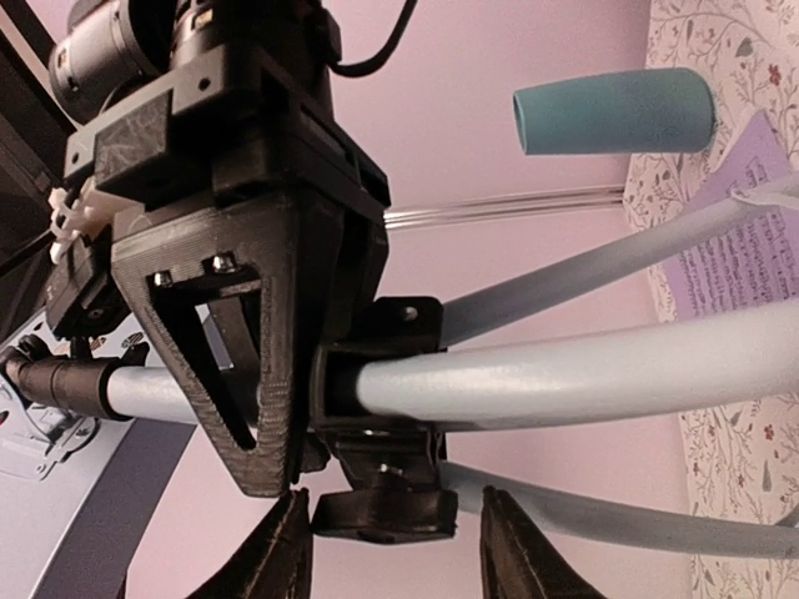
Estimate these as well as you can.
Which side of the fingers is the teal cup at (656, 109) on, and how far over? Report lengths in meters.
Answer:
right by 0.258
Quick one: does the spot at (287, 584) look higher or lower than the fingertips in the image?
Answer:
lower
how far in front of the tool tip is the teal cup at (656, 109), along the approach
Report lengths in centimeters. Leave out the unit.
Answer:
32.9
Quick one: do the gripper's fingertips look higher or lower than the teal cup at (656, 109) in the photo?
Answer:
lower
